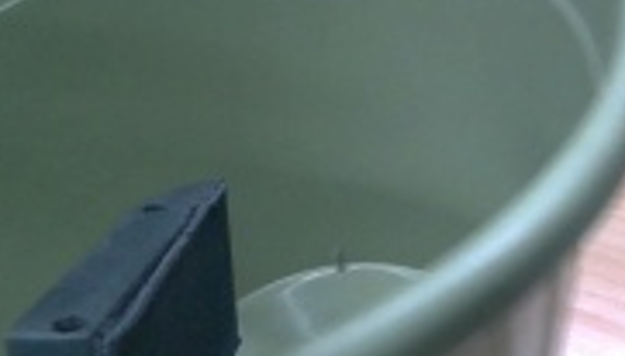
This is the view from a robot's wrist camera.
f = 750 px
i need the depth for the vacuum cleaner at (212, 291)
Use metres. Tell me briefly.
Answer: The camera can't see the vacuum cleaner from here.
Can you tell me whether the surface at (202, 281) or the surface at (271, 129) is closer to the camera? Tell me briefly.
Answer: The surface at (202, 281) is closer to the camera.
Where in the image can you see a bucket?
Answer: (222, 101)
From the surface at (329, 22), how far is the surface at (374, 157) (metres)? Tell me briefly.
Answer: About 0.053 m apart.
